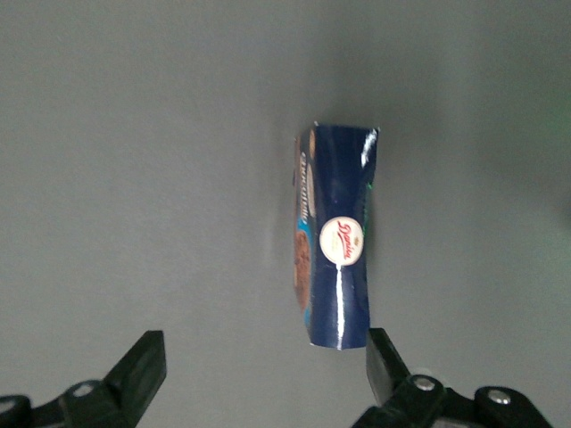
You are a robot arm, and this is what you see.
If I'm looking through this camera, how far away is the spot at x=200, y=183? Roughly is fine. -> 31 centimetres.
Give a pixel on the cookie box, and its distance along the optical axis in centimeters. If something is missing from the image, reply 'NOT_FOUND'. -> x=335, y=241, 21 centimetres
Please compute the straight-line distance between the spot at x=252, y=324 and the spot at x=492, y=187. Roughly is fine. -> 25 centimetres.
